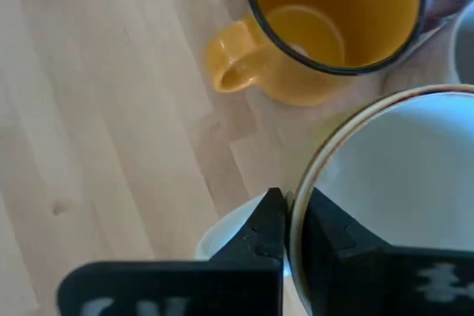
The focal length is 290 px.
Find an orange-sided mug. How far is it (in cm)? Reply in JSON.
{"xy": [306, 43], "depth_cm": 26.0}
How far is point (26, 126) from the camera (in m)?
0.355
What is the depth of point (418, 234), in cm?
12.8
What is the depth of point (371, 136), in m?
0.118
